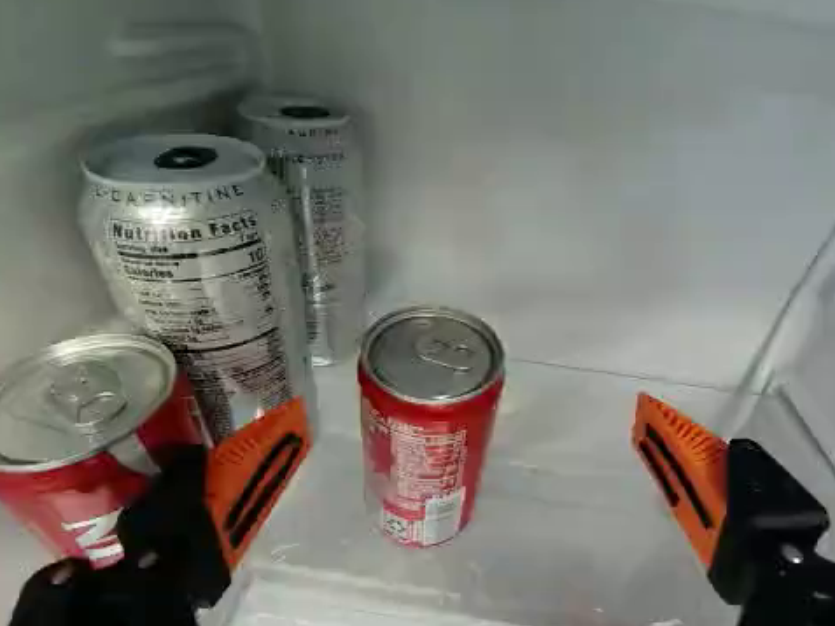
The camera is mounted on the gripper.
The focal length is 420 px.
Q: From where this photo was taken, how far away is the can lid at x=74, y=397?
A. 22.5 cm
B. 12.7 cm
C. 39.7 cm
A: B
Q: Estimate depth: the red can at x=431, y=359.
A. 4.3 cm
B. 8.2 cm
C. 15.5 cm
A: C
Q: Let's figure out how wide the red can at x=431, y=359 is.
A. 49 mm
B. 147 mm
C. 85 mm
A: A
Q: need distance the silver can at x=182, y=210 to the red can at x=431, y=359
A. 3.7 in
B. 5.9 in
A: A
